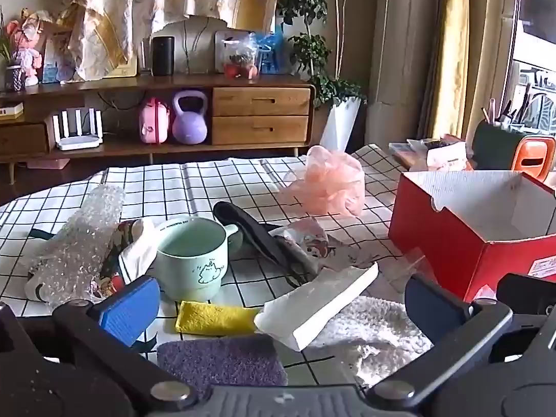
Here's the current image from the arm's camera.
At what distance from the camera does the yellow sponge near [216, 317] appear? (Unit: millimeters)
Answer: 375 mm.
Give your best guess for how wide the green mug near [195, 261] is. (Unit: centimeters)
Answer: 7.9 cm.
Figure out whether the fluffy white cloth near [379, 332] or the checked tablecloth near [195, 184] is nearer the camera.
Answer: The fluffy white cloth.
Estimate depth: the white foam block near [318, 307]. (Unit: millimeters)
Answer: 346 mm.
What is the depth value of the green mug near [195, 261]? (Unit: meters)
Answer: 0.376 m.
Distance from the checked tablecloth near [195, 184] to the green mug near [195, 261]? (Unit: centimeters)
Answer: 34.6 cm.
